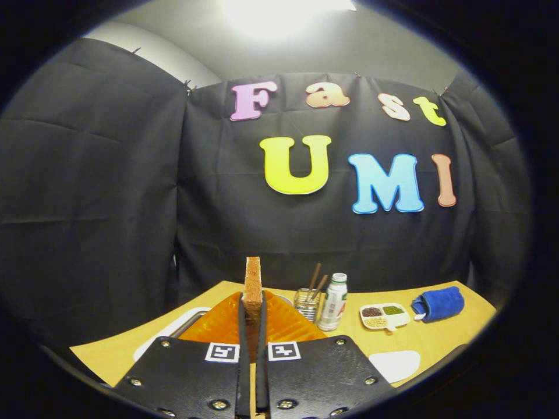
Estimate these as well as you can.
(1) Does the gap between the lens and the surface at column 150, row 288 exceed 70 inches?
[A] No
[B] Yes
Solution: A
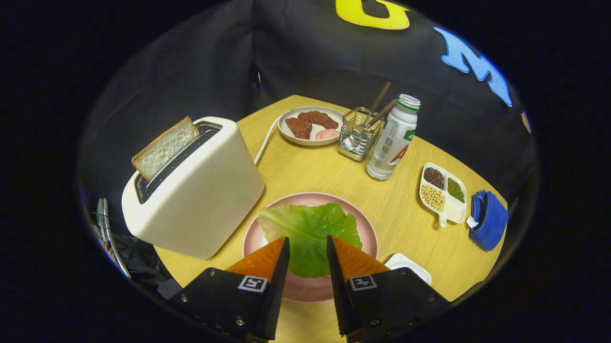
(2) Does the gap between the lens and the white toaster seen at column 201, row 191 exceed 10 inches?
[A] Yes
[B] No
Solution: B
